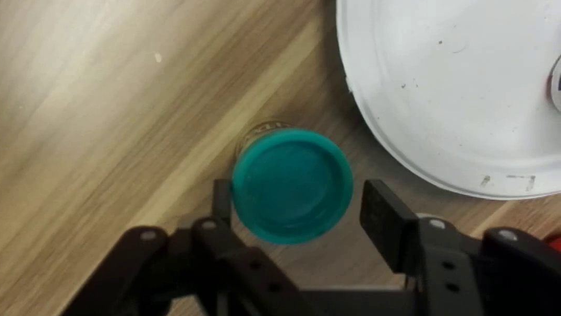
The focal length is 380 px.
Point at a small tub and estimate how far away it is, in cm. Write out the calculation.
Position in the image: (292, 185)
Opposite edges: (232, 170), (350, 203)
Span in the image = √((350 - 232)² + (203 - 170)²) = 123 px
Physical span ≈ 5.1 cm
Depth = focal length · physical span / span in the image = 380 · 5.1 / 123 = 15.8 cm
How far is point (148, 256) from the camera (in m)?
0.105
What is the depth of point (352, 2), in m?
0.169
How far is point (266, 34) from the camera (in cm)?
19.2
